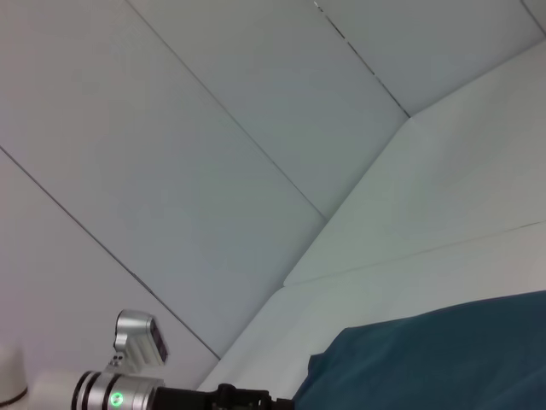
| the blue shirt at <444, 358> to the surface at <250, 143> straight line | 76.1 cm |
| straight-line distance the surface at <159, 161> to the surface at <214, 37> | 32.4 cm |
| the blue shirt at <444, 358> depth | 47.3 cm |
